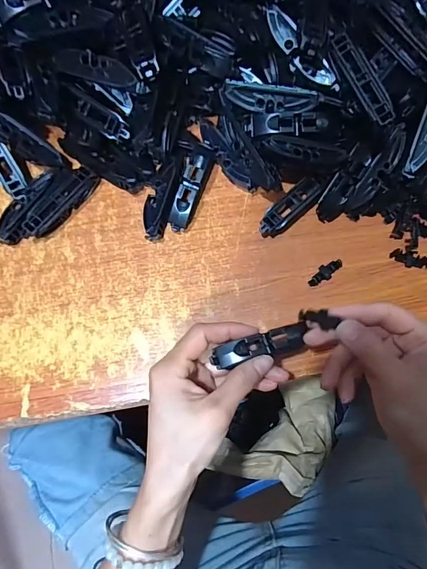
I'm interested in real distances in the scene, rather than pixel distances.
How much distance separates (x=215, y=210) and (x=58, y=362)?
0.190 m

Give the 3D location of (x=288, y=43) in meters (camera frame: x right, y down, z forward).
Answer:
(0.062, -0.186, 0.324)

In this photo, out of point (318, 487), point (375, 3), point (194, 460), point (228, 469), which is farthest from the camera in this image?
point (228, 469)

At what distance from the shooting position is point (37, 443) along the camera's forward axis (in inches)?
20.34

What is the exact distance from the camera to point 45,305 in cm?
35.2

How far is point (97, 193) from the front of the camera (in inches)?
14.88

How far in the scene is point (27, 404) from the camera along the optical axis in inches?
12.95

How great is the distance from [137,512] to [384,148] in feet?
1.129

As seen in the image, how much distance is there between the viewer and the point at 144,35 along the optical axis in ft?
1.074

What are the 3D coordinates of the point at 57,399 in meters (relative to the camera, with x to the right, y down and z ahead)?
(-0.127, 0.098, 0.328)

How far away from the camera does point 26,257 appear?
365 millimetres

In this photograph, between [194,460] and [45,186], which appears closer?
[194,460]

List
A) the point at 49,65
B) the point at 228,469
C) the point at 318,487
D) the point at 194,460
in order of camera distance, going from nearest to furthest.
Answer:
the point at 194,460
the point at 49,65
the point at 318,487
the point at 228,469

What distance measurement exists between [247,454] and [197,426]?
364mm

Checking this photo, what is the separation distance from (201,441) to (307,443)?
0.426 meters

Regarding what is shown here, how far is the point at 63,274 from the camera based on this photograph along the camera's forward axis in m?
0.358

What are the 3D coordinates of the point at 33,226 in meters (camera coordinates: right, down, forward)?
(-0.147, -0.044, 0.355)

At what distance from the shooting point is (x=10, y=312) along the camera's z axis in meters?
0.352

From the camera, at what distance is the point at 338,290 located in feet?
1.104

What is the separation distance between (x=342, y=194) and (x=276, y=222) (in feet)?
0.208

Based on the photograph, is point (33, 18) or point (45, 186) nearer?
point (33, 18)

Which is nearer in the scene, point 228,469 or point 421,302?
point 421,302

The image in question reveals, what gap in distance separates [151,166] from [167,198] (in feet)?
0.109
